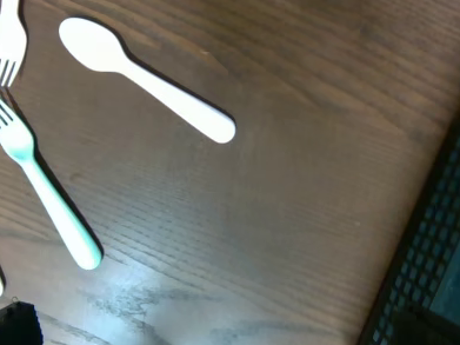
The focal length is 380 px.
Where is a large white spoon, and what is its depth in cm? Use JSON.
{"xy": [90, 40], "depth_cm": 30.6}
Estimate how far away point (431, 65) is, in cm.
31.7
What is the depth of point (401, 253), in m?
0.32
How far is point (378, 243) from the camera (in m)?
0.33
